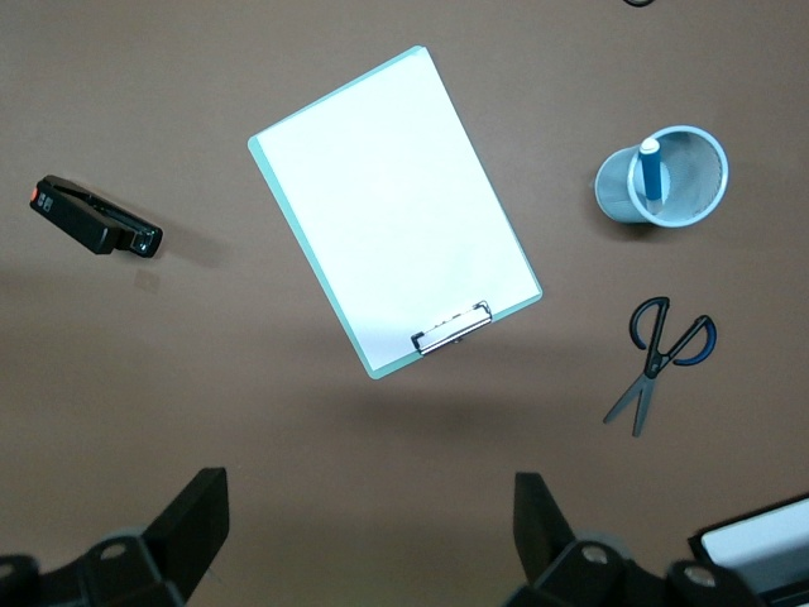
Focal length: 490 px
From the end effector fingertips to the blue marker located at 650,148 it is 39.1 cm.
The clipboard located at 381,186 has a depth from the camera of 54.6 cm.
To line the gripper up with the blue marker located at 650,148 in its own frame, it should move 22.4 cm right and 16.5 cm up.
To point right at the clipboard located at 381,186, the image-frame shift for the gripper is up.
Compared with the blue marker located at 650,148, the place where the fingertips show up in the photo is lower.
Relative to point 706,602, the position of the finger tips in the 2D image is higher.
